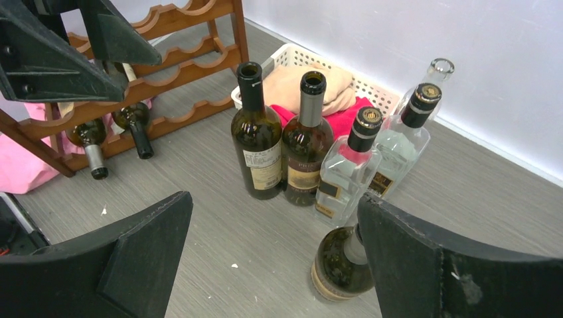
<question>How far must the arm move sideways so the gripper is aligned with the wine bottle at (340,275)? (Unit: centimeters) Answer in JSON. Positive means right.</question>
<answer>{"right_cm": 6.9}</answer>
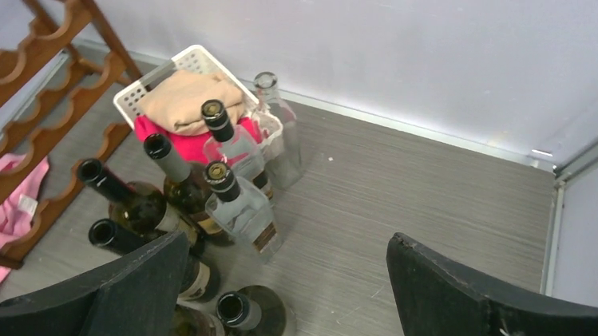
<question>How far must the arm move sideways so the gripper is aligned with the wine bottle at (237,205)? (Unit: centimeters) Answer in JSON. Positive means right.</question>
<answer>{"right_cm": -6.0}</answer>
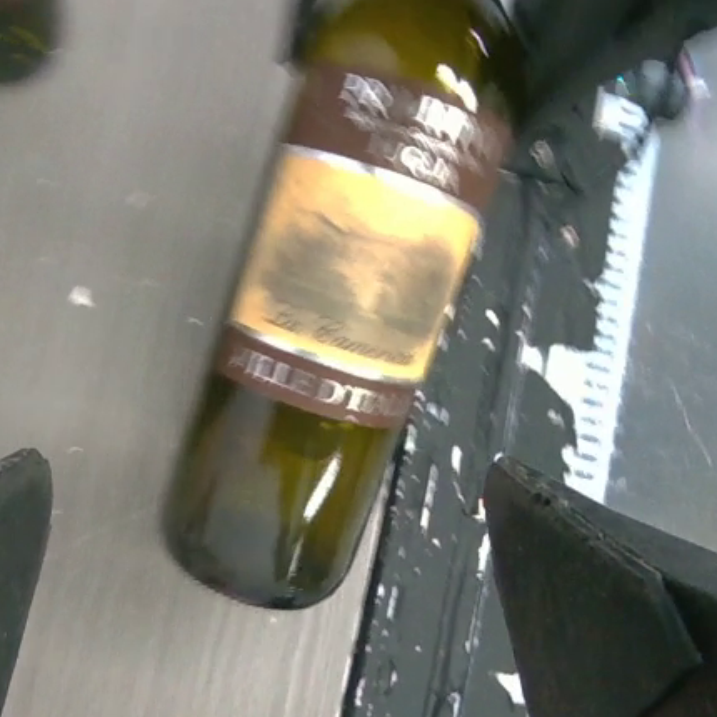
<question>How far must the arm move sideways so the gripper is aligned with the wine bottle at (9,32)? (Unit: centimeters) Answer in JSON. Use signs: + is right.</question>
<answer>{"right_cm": -13.2}</answer>
